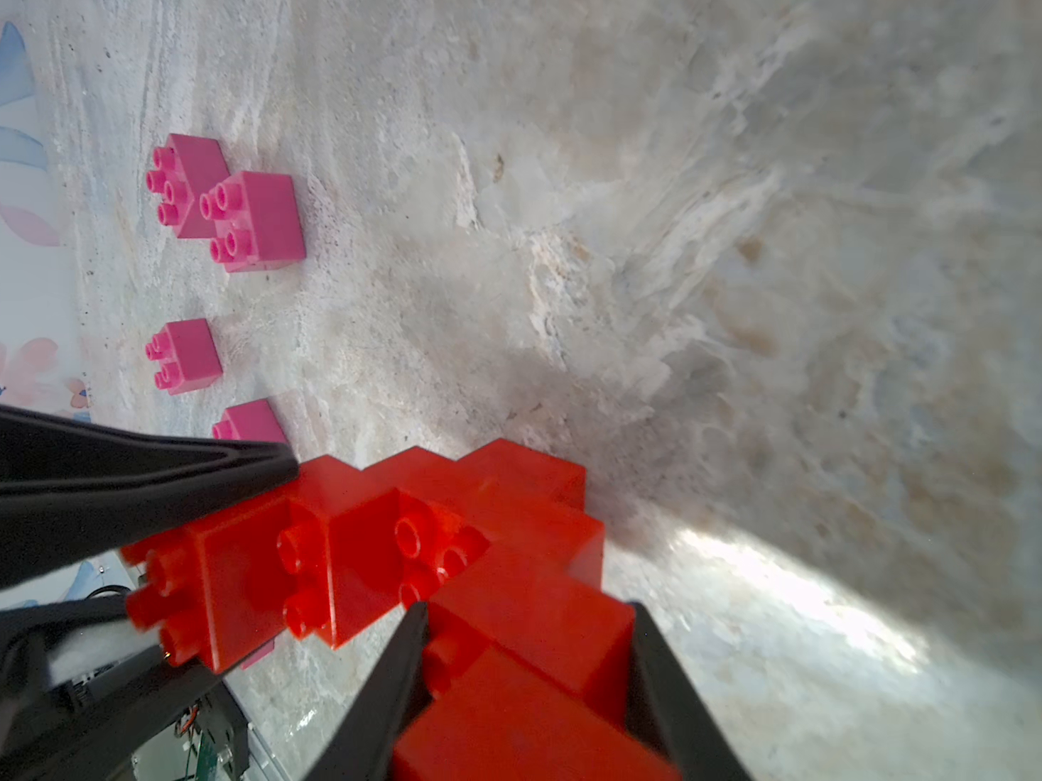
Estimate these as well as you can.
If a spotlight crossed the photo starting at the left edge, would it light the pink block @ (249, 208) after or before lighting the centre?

before

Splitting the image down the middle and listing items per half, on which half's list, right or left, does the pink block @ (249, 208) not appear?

right

